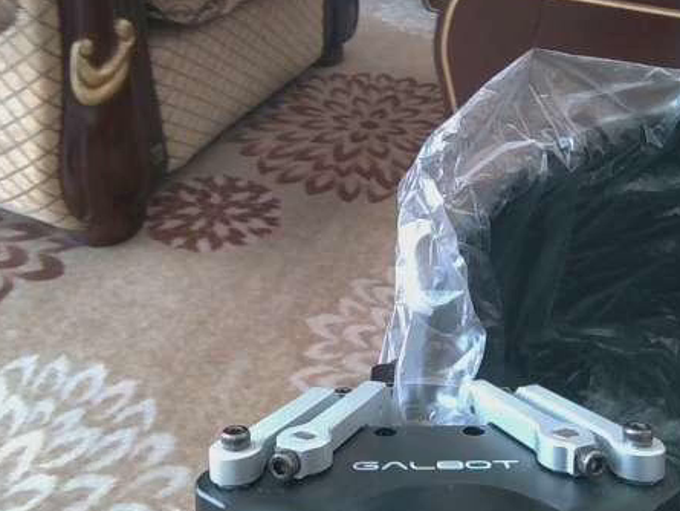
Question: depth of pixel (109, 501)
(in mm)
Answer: 618 mm

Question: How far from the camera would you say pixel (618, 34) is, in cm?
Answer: 64.3 cm

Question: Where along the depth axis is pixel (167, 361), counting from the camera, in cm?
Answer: 75.9 cm

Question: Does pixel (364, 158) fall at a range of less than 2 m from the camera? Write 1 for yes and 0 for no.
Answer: 1

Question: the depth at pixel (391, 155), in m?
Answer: 1.187 m

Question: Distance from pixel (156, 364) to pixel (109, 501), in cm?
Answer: 17.7 cm

